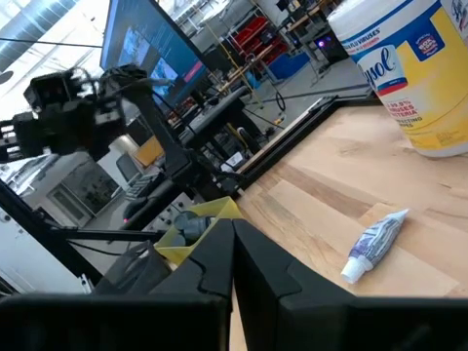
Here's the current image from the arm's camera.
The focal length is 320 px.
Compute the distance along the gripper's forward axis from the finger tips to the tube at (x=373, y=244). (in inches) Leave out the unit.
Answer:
7.2
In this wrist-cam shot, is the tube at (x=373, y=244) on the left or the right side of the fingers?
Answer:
right
